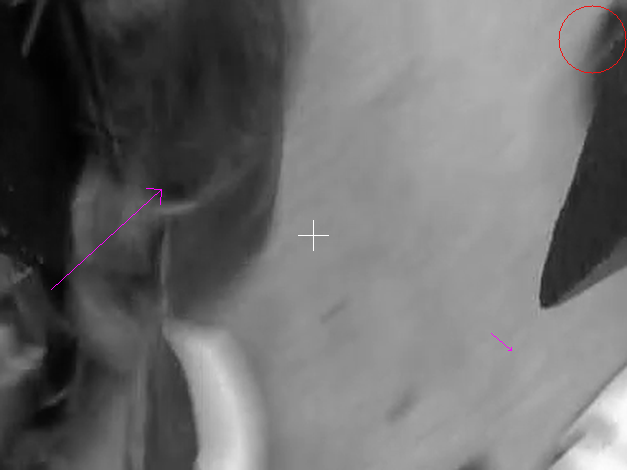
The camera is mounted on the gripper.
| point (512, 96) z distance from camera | 398 mm |
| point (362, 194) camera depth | 413 mm |
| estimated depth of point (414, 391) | 431 mm |
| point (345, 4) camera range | 394 mm |
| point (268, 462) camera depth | 442 mm |
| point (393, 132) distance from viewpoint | 405 mm |
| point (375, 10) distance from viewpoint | 394 mm |
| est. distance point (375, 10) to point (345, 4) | 22 mm |
